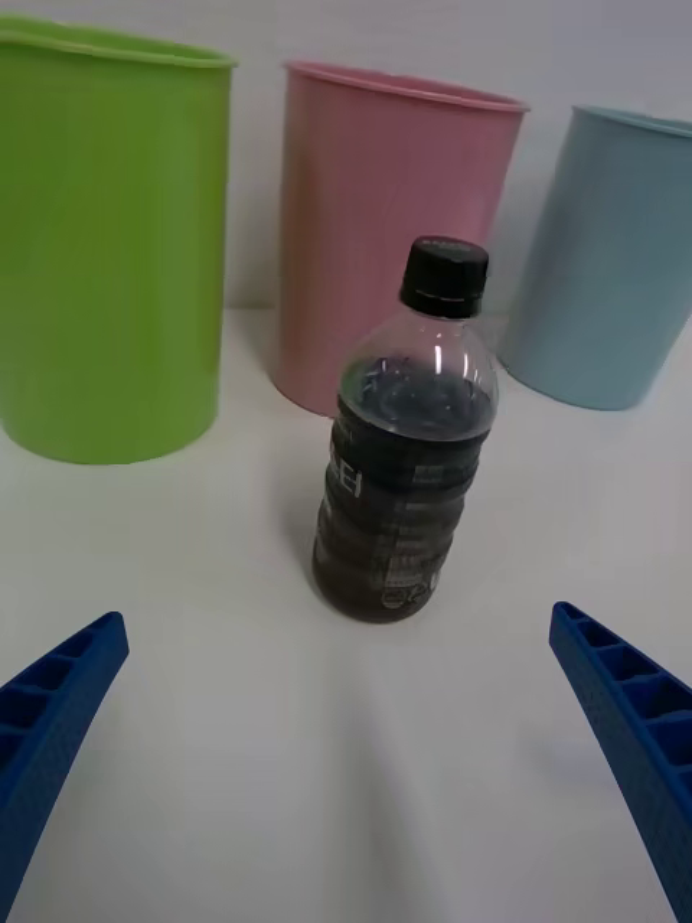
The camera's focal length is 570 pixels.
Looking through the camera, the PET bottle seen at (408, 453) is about 22.6 cm away.
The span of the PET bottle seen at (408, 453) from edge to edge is 6.3 cm.
